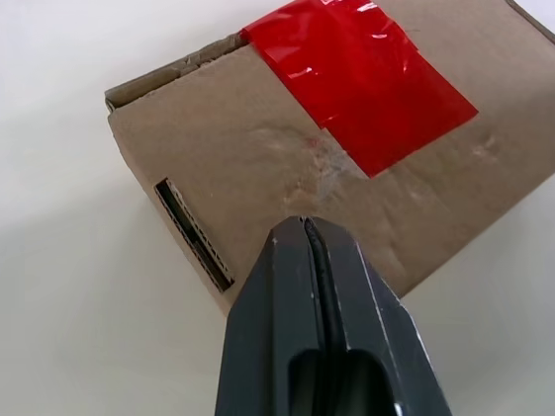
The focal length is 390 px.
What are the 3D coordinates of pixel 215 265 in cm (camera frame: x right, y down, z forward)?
(-1.6, 1.4, 9.8)

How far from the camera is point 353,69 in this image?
12.0cm

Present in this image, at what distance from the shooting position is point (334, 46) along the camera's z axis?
12.3 cm

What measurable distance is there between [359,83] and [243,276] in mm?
68

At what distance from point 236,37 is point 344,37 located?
0.035 meters

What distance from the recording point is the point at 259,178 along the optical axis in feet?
0.345

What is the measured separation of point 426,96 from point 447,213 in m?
0.038

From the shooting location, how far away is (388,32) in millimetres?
127

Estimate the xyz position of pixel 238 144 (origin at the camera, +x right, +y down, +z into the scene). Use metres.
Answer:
(-0.011, -0.018, 0.108)

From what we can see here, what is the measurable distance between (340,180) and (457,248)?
3.5 cm

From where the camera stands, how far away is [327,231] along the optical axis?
8.6cm

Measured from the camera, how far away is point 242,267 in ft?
0.320

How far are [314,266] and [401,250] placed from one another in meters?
0.039

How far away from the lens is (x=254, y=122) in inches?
4.38

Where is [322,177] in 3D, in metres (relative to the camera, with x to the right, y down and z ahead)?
(0.012, -0.008, 0.107)

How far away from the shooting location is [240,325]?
62mm

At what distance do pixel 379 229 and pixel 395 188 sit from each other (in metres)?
0.013

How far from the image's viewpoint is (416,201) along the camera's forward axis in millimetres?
106
